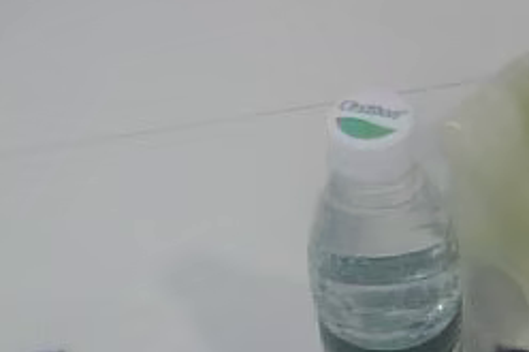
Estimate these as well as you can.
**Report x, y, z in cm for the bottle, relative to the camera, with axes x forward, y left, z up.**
(37.5, -4.5, -3.4)

